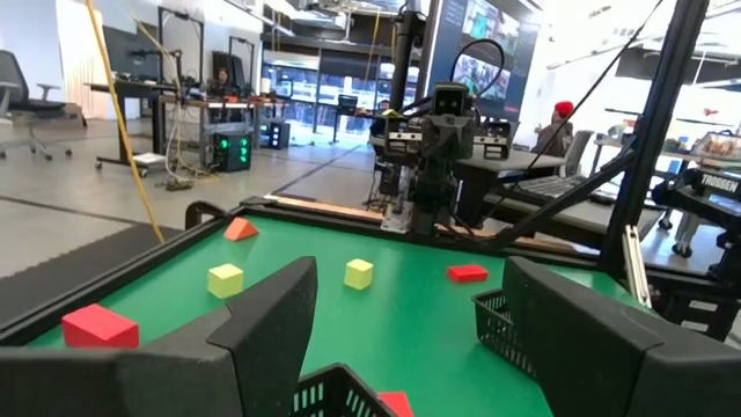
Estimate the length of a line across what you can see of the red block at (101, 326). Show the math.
True size ≈ 7.0 cm
Endpoints: (61, 325), (137, 327)
Size in pixels = √((137 − 61)² + (327 − 325)²) = 76 px
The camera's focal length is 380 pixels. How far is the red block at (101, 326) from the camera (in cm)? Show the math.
Distance from the camera = focal length × true size / size in pixels = 380 × 7.0 / 76 = 35.0 cm
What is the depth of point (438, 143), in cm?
52.8
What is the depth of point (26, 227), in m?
2.44
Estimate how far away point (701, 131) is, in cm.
418.1
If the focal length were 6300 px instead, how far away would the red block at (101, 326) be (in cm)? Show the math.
Distance from the camera = focal length × true size / size in pixels = 6300 × 7.0 / 76 = 580.3 cm
